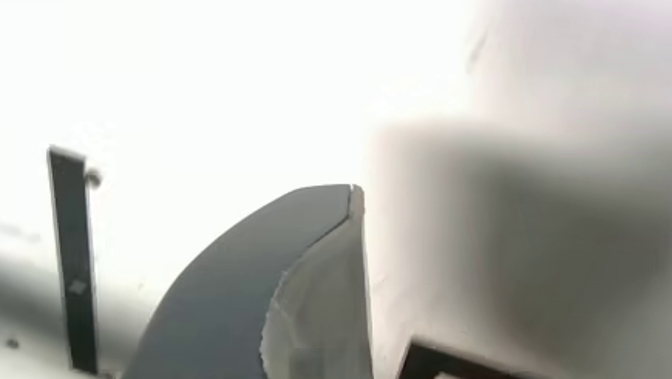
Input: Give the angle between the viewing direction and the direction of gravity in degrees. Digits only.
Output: 30
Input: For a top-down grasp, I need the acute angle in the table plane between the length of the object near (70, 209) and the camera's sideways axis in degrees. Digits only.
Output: 80
